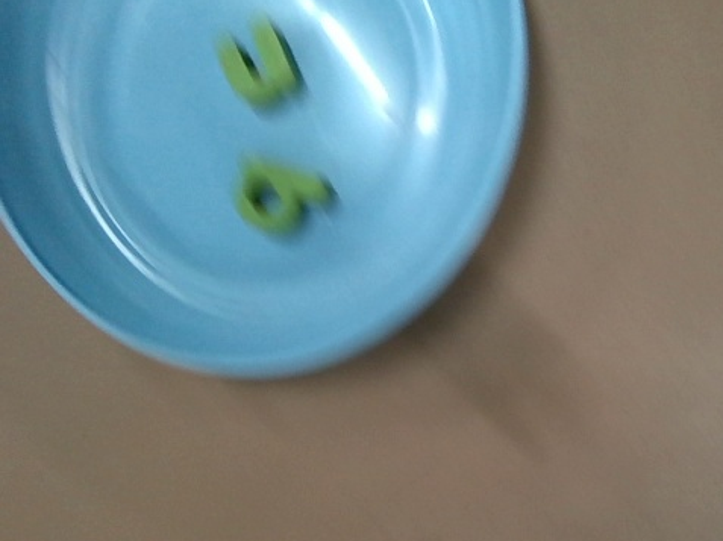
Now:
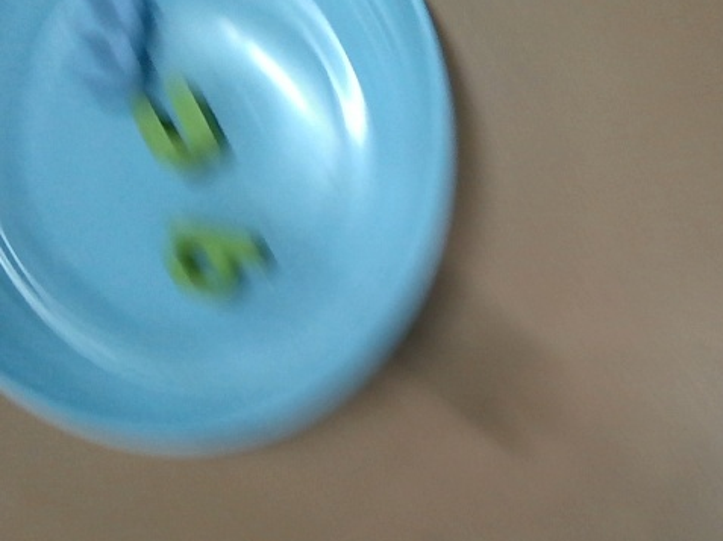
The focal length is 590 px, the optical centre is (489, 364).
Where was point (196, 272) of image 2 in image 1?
[261, 207]
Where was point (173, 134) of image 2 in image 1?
[252, 70]
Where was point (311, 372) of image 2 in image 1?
[362, 317]
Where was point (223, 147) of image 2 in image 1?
[300, 89]
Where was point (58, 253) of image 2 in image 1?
[127, 181]
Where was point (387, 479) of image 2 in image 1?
[420, 436]
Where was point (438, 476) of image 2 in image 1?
[472, 439]
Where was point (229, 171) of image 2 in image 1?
[303, 115]
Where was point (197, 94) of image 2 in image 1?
[280, 35]
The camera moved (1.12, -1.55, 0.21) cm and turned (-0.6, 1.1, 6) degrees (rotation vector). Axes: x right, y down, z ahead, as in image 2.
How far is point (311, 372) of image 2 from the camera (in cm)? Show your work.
Match in image 1: (362, 317)
Lens distortion: small
Without the rotation = (362, 317) rotated by (0.6, -1.1, -6) degrees = (345, 325)
Shift in y = 325 - 372 = -47 px
Pixels from centre = 325 - 364 = -39 px
Depth = (focal length * move down - pixels from centre * move ahead) / shift = (590 * (-1.55) - (-39) * 0.21) / (-47) = (-914.5 - (-8.19)) / (-47) = -906.31 / (-47) = 19.3 cm
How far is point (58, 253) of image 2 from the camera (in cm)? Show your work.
Match in image 1: (127, 181)
Lens distortion: small
Without the rotation = (127, 181) rotated by (0.6, -1.1, -6) degrees = (92, 212)
Shift in y = 212 - 253 = -41 px
Pixels from centre = 212 - 364 = -152 px
Depth = (focal length * move down - pixels from centre * move ahead) / shift = (590 * (-1.55) - (-152) * 0.21) / (-41) = (-914.5 - (-31.92)) / (-41) = -882.58 / (-41) = 21.5 cm
